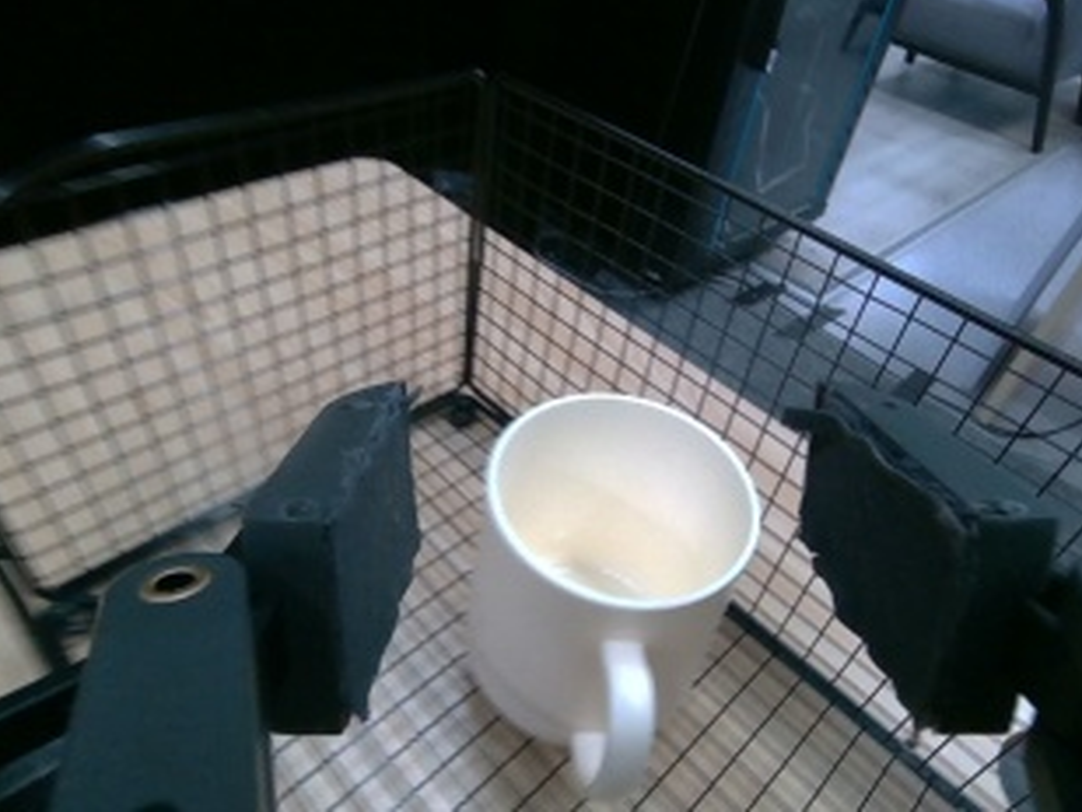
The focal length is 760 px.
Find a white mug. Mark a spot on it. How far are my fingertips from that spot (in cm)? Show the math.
Where the fingertips would meet: pixel (608, 435), depth ≈ 11.2 cm
White mug: pixel (625, 509), depth ≈ 27.1 cm
Forward = object depth − fingertip depth = 27.1 − 11.2 = 15.9 cm
Right of the fingertips ≈ 1.8 cm
Down from the fingertips ≈ 3.6 cm
Total distance = √(forward² + right² + down²) = √(15.9² + 1.8² + 3.6²) = 16.4 cm
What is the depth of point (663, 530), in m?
0.264
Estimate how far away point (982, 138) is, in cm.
252.4
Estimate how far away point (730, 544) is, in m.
0.230
